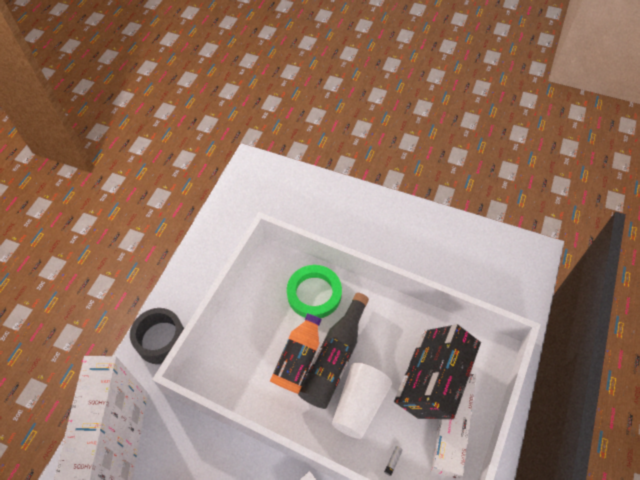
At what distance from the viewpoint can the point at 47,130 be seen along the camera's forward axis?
2360 mm

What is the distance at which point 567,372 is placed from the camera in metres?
1.128

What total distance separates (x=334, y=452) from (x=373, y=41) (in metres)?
2.351

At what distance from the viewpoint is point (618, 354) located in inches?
81.89

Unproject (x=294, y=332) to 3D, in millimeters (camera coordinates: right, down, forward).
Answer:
(-46, 168, 1066)

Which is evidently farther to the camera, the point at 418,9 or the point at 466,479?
the point at 418,9

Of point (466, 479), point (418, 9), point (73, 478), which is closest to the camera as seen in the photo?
point (73, 478)

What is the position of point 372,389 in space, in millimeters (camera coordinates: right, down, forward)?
(93, 263, 1036)

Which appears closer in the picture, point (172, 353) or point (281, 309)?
point (172, 353)

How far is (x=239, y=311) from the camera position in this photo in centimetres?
119.9

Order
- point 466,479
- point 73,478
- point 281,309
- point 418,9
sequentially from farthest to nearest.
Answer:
point 418,9 > point 281,309 > point 466,479 > point 73,478

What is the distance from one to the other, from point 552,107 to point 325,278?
1.940 metres

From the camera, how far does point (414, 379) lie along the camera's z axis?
3.449 ft

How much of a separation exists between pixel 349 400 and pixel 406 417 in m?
0.129

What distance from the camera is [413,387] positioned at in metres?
1.038

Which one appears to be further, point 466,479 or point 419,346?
point 419,346

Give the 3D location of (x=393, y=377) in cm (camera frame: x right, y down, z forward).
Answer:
(14.0, 26.3, 112.4)

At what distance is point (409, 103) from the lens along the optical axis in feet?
8.930

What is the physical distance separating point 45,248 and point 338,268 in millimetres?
1568

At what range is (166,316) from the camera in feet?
3.801

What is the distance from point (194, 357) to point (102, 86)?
81.48 inches

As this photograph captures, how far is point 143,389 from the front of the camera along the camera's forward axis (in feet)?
3.571

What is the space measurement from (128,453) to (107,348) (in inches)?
46.62
